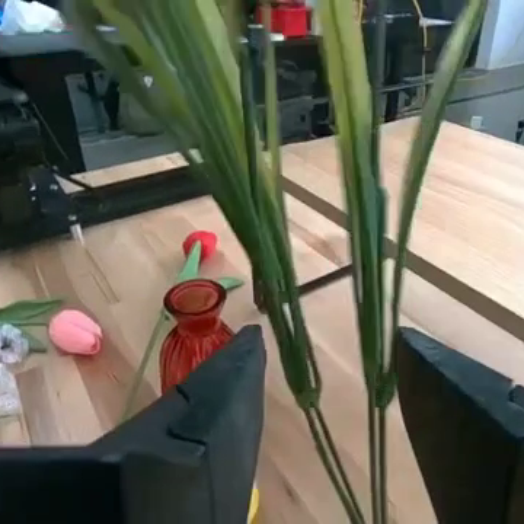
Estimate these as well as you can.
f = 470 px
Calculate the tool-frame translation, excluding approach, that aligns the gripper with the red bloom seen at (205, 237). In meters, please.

left: 0.105 and down: 0.100

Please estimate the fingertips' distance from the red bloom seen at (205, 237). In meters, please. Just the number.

0.422

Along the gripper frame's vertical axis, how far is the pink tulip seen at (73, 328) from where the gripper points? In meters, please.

down: 0.130

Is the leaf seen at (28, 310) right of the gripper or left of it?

left

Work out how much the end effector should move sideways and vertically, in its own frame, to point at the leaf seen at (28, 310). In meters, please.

left: 0.259 and down: 0.142

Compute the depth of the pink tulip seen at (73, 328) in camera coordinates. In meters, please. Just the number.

0.386

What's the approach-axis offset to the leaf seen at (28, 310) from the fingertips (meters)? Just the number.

0.302

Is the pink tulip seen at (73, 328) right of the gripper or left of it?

left

